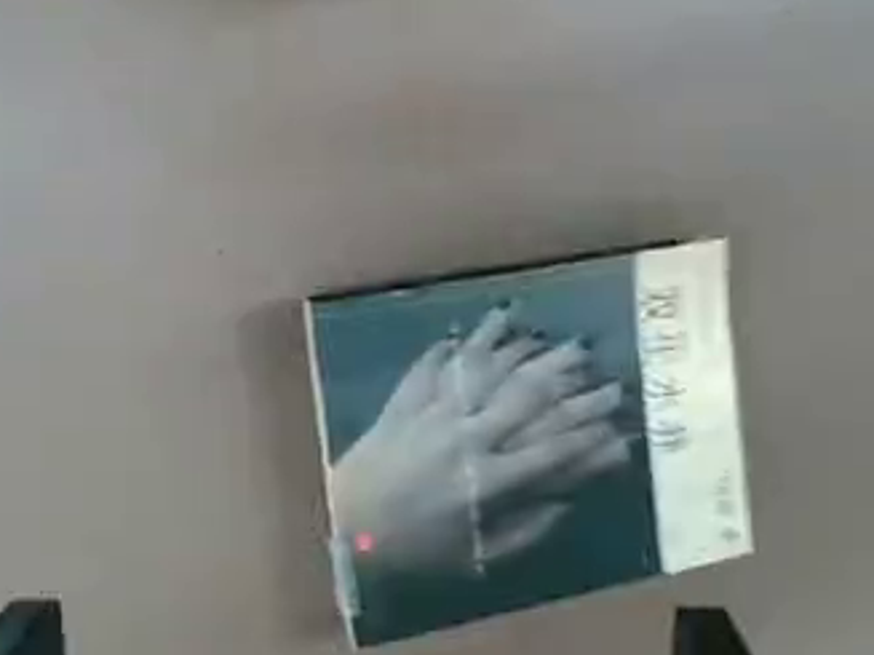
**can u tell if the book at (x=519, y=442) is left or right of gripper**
It's right for the book at (x=519, y=442).

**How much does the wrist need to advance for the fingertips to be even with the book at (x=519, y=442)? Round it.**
The book at (x=519, y=442): 33 cm.

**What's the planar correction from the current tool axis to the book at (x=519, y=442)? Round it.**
Shift 5 cm right and 7 cm down.

